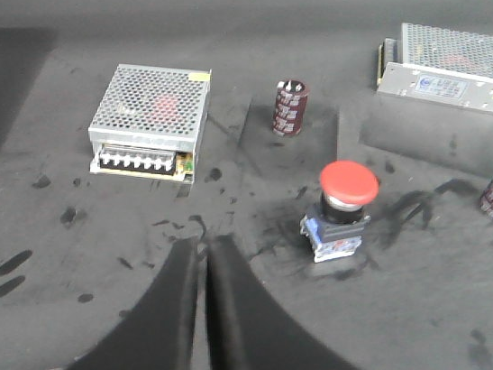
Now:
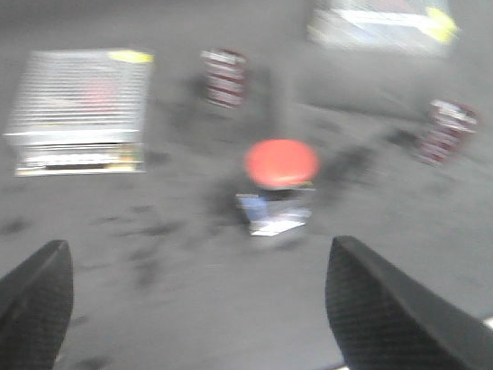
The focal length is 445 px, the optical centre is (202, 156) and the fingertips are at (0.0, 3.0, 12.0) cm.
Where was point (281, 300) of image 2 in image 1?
[329, 328]
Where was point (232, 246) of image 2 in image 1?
[280, 266]
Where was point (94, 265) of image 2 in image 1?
[139, 264]
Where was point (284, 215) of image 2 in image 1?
[339, 241]
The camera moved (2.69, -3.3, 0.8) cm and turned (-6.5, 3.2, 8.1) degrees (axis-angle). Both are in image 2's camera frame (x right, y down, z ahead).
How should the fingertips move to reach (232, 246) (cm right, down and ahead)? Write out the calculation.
Same point in image 1: (280, 266)
Lens distortion: small
Corrected for the turn = (280, 266) rotated by (6.5, -3.2, -8.1) degrees = (264, 203)
Parallax in y = 203 - 246 = -43 px
Pixels from centre = 203 - 156 = 47 px
Depth = (focal length · move down - pixels from centre · move ahead) / parallax = (445 · (-3.3) - 47 · 0.8) / (-43) = (-1468.5 - 37.6) / (-43) = -1506.1 / (-43) = 35.0 cm
Right of the camera = (x - centre x) · depth / focal length = (232 - 202) · 35.0 / 445 = 2.4 cm
Down from the camera = (y - centre y) · depth / focal length = (246 - 156) · 35.0 / 445 = 7.1 cm
From the fingertips = (right, down, depth) - fingertips = (2.4, 7.1, 35.0) - (0.0, 3.0, 12.0) = (2.4, 4.1, 23.0) cm
Between the fingers? no
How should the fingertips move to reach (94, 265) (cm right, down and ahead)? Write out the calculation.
Same point in image 1: (139, 264)
Lens distortion: small
Corrected for the turn = (139, 264) rotated by (6.5, -3.2, -8.1) degrees = (127, 222)
Parallax in y = 222 - 265 = -43 px
Pixels from centre = 222 - 156 = 66 px
Depth = (focal length · move down - pixels from centre · move ahead) / parallax = (445 · (-3.3) - 66 · 0.8) / (-43) = (-1468.5 - 52.8) / (-43) = -1521.3 / (-43) = 35.4 cm
Right of the camera = (x - centre x) · depth / focal length = (94 - 202) · 35.4 / 445 = -8.6 cm
Down from the camera = (y - centre y) · depth / focal length = (265 - 156) · 35.4 / 445 = 8.7 cm
From the fingertips = (right, down, depth) - fingertips = (-8.6, 8.7, 35.4) - (0.0, 3.0, 12.0) = (-8.6, 5.7, 23.4) cm
Between the fingers? no
